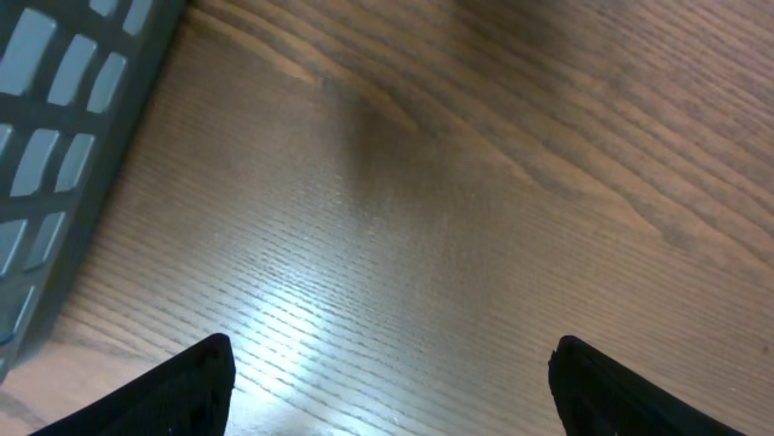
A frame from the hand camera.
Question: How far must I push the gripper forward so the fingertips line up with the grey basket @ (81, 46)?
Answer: 0.081 m or so.

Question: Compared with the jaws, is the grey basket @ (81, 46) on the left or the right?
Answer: For the grey basket @ (81, 46), it's left.

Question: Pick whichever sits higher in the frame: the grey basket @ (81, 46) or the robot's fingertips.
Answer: The grey basket @ (81, 46) is higher in the frame.

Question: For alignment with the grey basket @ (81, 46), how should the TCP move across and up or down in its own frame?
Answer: You'd move 0.110 m to the left and 0.066 m up.

